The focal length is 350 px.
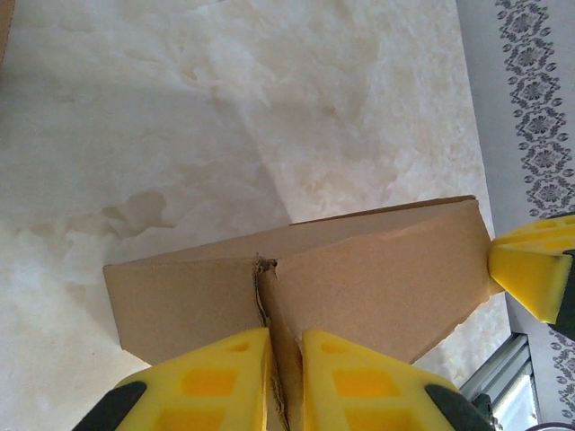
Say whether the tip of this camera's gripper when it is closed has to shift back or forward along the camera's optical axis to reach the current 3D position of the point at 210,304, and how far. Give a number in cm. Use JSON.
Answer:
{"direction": "forward", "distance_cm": 2.4}

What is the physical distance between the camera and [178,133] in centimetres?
24.5

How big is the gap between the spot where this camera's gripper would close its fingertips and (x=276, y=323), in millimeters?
7

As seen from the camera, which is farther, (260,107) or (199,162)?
(260,107)

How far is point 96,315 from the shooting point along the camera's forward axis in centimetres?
20.0

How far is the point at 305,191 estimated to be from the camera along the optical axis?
0.319m

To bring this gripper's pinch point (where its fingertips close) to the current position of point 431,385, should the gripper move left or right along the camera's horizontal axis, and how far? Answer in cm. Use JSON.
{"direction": "right", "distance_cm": 2.6}

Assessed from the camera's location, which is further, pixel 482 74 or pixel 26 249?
pixel 482 74

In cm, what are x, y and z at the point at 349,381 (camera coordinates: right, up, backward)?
(1.4, -3.3, -7.2)

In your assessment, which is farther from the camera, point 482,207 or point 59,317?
point 482,207

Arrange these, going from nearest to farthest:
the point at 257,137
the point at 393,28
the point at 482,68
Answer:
1. the point at 257,137
2. the point at 393,28
3. the point at 482,68

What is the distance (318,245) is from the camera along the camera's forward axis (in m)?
0.110

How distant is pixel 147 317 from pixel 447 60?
59.0 cm

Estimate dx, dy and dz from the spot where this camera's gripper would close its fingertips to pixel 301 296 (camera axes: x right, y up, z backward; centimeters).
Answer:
(0.5, 1.3, -0.4)

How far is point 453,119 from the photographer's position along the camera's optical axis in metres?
0.545

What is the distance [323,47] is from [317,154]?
4.64 inches

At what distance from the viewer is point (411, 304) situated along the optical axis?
0.130 metres

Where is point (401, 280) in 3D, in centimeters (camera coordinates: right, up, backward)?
(4.4, -2.3, -12.9)

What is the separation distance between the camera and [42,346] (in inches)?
7.18

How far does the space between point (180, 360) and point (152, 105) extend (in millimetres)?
204

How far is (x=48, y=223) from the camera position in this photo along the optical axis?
190 millimetres

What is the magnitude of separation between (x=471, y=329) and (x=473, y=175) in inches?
9.58

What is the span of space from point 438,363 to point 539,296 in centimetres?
32.7

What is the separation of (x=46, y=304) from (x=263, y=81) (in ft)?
0.748

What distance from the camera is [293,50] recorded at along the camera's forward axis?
329mm

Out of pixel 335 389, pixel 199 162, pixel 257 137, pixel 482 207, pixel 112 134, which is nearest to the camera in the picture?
pixel 335 389

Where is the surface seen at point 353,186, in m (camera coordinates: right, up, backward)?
(0.074, 0.033, -0.364)
